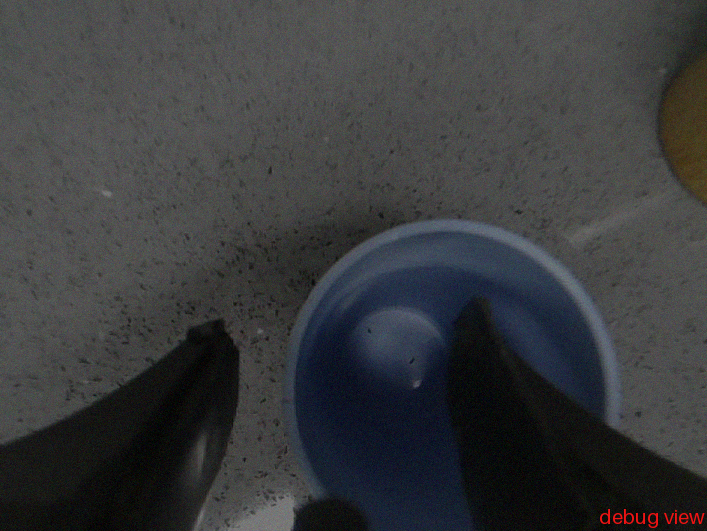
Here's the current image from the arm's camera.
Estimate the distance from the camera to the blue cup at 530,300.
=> ~0.144 meters
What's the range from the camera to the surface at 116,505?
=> ~0.067 meters
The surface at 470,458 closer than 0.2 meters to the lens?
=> Yes
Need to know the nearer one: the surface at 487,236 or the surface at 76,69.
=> The surface at 487,236
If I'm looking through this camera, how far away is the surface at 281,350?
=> ~0.228 meters
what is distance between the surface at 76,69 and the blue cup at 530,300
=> ~0.221 meters
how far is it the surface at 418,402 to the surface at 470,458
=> ~0.096 meters
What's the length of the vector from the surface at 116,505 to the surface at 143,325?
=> ~0.171 meters
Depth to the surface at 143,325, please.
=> ~0.228 meters
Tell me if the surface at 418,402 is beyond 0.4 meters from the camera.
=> No
